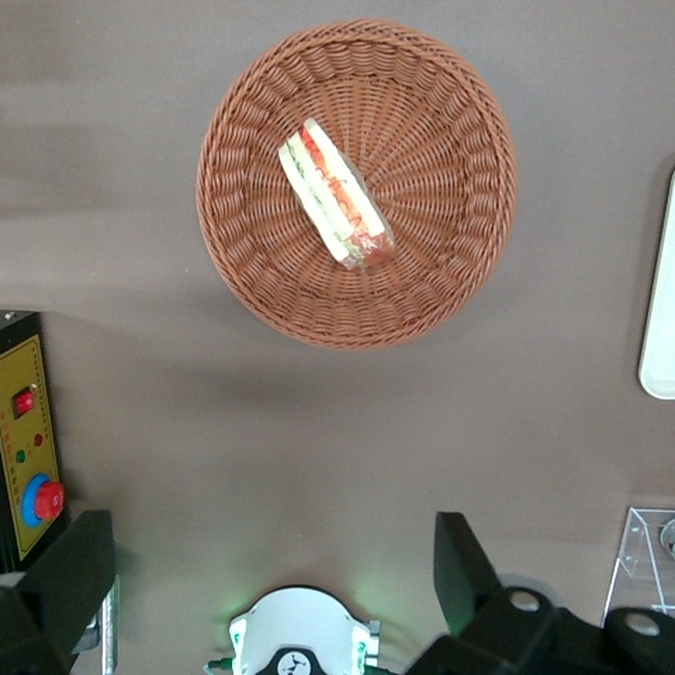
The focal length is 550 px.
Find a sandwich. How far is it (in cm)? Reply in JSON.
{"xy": [336, 196], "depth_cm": 46.0}
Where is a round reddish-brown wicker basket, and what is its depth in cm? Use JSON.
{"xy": [429, 125], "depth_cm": 51.6}
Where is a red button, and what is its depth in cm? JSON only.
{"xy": [24, 402], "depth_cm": 58.3}
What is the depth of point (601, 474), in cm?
64.2
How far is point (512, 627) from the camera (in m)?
0.096
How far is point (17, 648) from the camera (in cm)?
8.6
